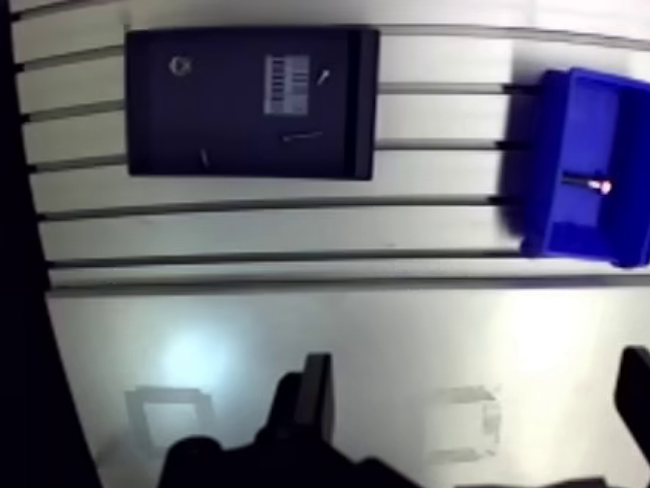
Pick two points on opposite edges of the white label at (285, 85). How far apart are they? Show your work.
True size ~ 3.6 cm
Edge pixels: (264, 85), (308, 85)
Size in pixels = 308 - 264 = 44 px
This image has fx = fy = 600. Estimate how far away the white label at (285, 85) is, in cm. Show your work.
Distance = focal length * true size / size in pixels = 600 * 3.6 / 44 = 49.1 cm
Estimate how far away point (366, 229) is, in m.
0.527
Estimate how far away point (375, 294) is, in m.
0.543
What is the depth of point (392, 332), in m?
0.558
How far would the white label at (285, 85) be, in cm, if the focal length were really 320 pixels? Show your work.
Distance = focal length * true size / size in pixels = 320 * 3.6 / 44 = 26.2 cm
